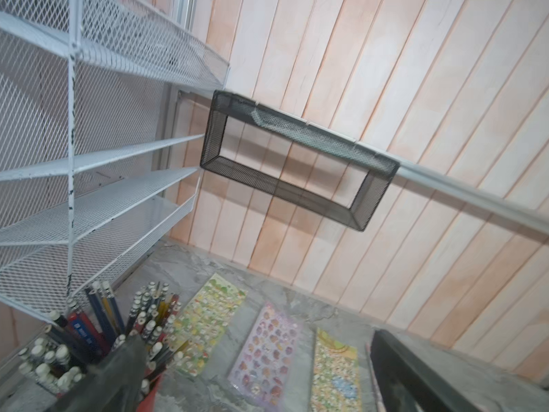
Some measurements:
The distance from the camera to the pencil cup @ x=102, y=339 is 0.207 m.
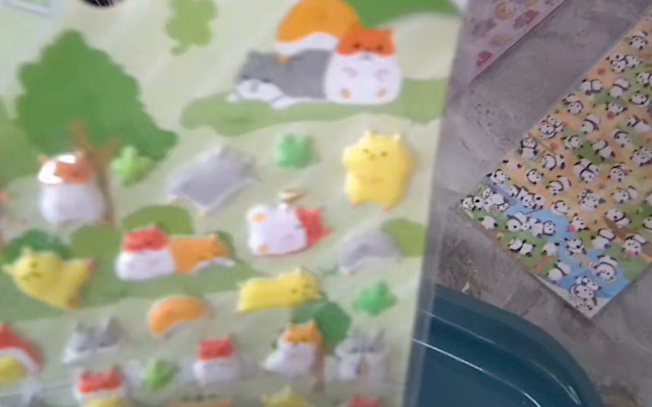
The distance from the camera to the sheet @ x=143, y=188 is 0.069 m.
